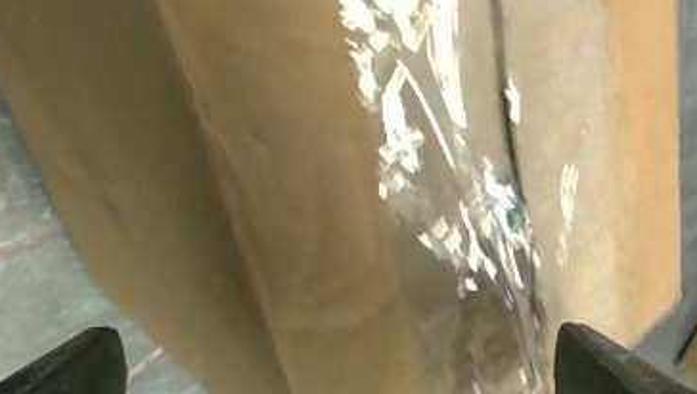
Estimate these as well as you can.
Question: distance camera the surface at x=20, y=358
Give it in cm. Leave out the unit.
Answer: 22.1

Question: Would you say the surface at x=0, y=108 is behind the surface at x=171, y=184, depth-wise, from the camera's view? Reply YES or NO.
Answer: YES.

Question: Depth estimate for the surface at x=487, y=167, please. Give it in cm. Leave out the unit.
Answer: 12.8

